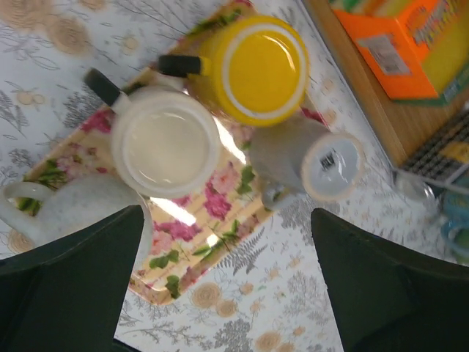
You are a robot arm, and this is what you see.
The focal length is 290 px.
If the arm swaps the places of the black handle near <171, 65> and the white mug near <302, 158>, which way does the white mug near <302, 158> travel in the image, right or left? Return JSON. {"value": "left"}
In a photo editor, should I drag the white mug near <302, 158> left or right to bring it horizontally closer to the black handle? Return JSON. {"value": "left"}
